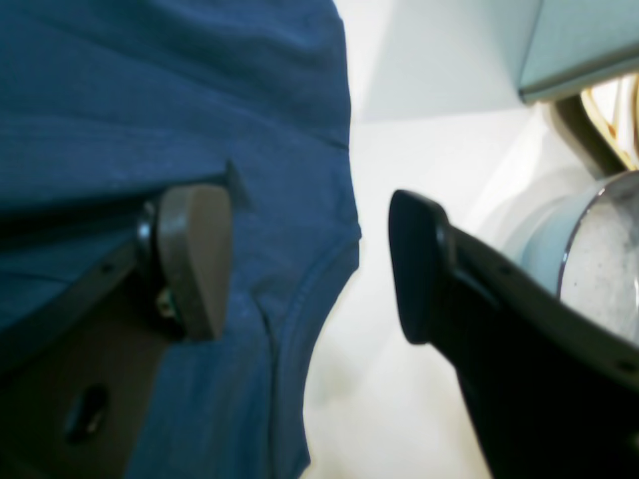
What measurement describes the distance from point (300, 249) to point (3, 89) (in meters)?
0.171

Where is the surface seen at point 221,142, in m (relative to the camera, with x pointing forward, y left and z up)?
(0.210, 0.057, 0.056)

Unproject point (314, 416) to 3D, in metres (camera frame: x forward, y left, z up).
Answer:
(0.238, 0.003, -0.116)

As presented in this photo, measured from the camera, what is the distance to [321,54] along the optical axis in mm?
233

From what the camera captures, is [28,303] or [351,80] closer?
[28,303]

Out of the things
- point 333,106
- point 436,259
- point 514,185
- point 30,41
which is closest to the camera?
point 436,259

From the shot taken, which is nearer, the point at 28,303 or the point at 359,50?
the point at 28,303

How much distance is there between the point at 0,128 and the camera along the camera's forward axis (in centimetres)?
16.7

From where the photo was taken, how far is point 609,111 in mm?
347

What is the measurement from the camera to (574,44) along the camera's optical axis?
0.272 m

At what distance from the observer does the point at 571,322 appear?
0.202ft

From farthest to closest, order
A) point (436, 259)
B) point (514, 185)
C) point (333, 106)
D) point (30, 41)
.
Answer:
point (514, 185) > point (333, 106) > point (30, 41) > point (436, 259)

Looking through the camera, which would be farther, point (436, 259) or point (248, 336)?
point (248, 336)

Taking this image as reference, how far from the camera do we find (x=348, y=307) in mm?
246

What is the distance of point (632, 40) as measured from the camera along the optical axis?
23.6 cm

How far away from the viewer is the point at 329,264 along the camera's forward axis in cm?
23.9

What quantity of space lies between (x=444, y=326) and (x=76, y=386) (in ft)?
0.251

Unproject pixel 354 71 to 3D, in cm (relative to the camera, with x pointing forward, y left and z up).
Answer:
(24.3, -2.3, 11.2)

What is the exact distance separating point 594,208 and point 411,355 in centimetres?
22.3

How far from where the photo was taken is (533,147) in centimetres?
31.4

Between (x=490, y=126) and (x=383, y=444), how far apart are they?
0.254 metres

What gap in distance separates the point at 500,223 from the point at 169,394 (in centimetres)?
27.0

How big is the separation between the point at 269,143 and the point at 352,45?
90 mm
